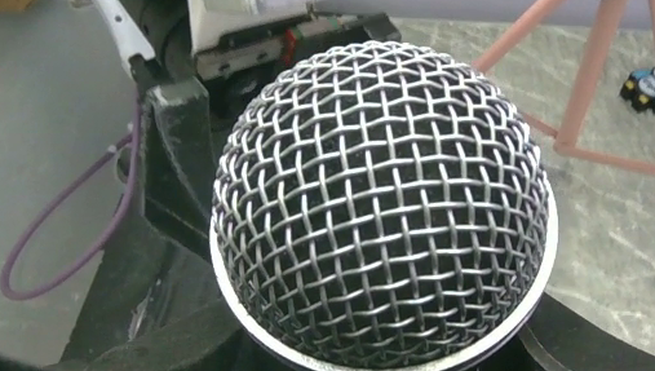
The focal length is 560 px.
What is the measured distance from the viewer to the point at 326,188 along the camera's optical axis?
0.240ft

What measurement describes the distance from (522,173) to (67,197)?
0.61m

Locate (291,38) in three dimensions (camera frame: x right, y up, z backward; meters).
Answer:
(-0.016, 0.070, -0.273)

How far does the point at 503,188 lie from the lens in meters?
0.07

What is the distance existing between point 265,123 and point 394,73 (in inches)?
0.77

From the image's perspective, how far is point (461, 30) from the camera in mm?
714

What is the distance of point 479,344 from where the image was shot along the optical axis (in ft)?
0.25

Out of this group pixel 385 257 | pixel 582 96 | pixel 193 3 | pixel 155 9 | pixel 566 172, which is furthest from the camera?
pixel 566 172

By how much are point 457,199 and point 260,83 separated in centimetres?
23.2

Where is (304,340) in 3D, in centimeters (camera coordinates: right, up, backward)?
(-0.3, -2.1, -7.8)

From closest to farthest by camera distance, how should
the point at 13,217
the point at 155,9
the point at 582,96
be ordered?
the point at 155,9 → the point at 582,96 → the point at 13,217

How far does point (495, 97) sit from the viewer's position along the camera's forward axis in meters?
0.08

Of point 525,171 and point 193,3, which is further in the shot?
point 193,3

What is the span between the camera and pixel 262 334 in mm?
82

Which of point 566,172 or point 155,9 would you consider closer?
point 155,9

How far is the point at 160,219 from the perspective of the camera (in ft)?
0.99

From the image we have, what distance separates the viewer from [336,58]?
8.3 centimetres

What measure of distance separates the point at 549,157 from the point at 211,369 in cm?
57.1

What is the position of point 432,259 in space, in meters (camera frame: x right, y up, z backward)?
(0.013, -0.009, -0.071)

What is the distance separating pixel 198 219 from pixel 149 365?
223 millimetres

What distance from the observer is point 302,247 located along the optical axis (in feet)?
0.24

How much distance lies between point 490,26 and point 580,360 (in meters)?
0.71

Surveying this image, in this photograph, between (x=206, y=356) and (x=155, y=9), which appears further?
(x=155, y=9)
